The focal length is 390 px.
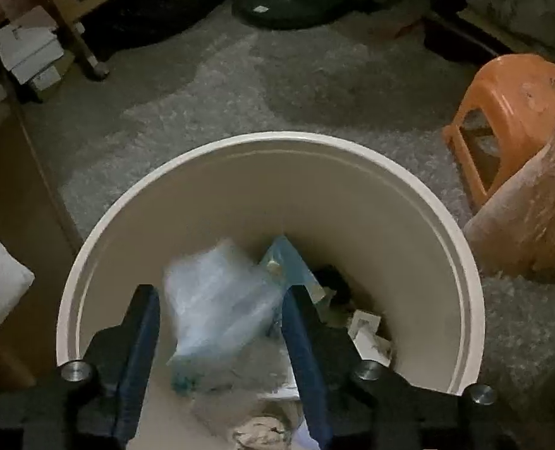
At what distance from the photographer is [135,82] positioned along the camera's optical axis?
930 mm

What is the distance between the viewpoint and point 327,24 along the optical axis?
3.043ft

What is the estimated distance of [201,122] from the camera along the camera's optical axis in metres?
0.820

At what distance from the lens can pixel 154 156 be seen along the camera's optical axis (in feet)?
2.606

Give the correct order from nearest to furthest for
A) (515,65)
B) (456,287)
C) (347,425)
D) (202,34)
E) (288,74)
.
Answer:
(347,425)
(456,287)
(515,65)
(288,74)
(202,34)

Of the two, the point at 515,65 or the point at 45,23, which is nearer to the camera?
the point at 515,65

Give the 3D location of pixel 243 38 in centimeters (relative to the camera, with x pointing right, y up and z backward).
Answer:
(-7.8, 49.5, -95.0)

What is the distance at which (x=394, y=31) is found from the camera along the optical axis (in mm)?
874

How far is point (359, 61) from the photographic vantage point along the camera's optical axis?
0.837 m

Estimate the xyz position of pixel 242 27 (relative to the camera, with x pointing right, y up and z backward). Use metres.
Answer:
(-0.083, 0.544, -0.976)

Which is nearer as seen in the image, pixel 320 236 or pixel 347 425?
pixel 347 425

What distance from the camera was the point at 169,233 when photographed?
303 mm

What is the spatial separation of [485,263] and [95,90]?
1009 mm

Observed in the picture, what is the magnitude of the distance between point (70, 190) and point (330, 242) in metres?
0.667

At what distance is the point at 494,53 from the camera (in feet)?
2.175

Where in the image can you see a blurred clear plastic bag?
(218, 307)

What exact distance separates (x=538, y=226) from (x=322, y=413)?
0.287 m

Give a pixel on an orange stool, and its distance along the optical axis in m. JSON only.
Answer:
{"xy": [509, 117], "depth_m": 0.473}

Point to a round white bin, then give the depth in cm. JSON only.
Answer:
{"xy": [452, 250], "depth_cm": 22.7}

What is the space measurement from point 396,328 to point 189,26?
3.352 ft
